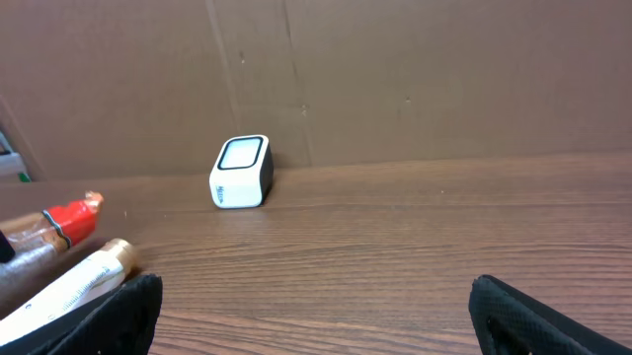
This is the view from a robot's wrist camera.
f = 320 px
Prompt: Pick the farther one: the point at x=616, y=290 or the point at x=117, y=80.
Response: The point at x=117, y=80.

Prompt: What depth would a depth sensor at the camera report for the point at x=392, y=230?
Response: 42.4cm.

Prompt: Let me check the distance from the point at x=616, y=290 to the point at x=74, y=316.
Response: 40.5cm.

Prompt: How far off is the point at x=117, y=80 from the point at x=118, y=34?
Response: 9.9cm.

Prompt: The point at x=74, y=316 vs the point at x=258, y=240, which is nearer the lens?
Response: The point at x=74, y=316.

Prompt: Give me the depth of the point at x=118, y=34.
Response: 64.2cm.

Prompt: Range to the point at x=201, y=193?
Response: 62.2cm.

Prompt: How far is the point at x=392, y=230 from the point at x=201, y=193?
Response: 37.9cm.

